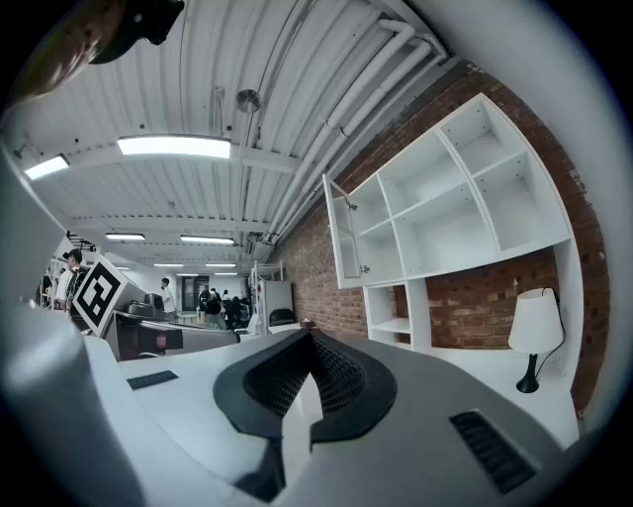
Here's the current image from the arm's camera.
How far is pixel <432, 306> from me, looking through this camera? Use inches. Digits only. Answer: 29.6
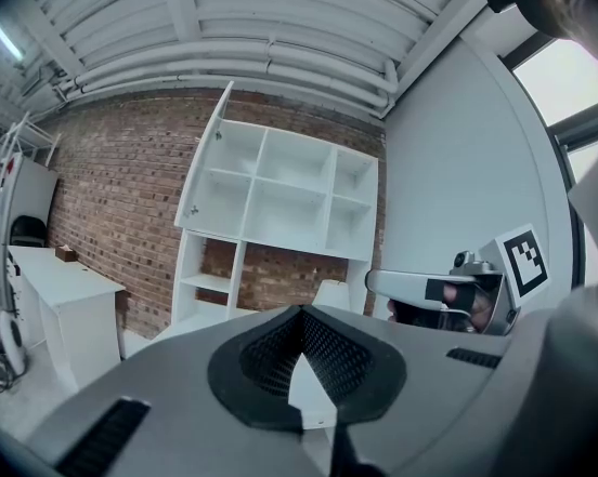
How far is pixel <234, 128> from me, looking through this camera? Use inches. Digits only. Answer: 31.6
